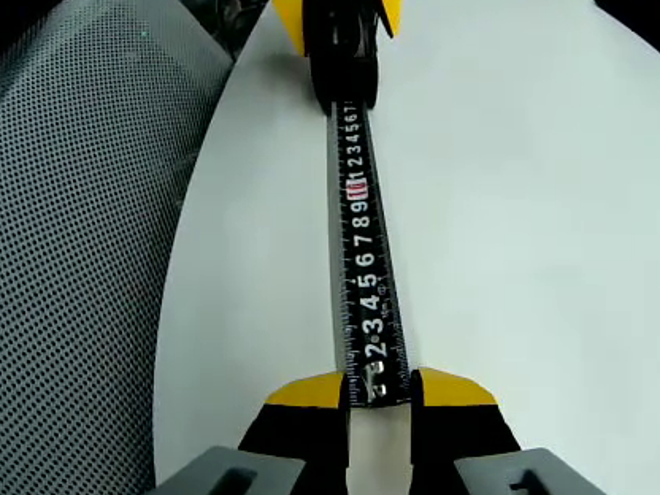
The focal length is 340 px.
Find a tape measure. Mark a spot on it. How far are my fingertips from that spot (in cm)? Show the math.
Where the fingertips would meet: pixel (390, 358), depth ≈ 12.5 cm
Tape measure: pixel (365, 283), depth ≈ 13.9 cm
Forward = object depth - fingertip depth = 13.9 - 12.5 = 1.4 cm
Right of the fingertips ≈ -1.0 cm
Down from the fingertips ≈ -2.9 cm
Distance = √(forward² + right² + down²) = √(1.4² + (-1.0)² + (-2.9)²) = 3.4 cm
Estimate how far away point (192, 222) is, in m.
0.170
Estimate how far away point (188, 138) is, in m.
0.233
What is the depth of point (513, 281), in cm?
14.5
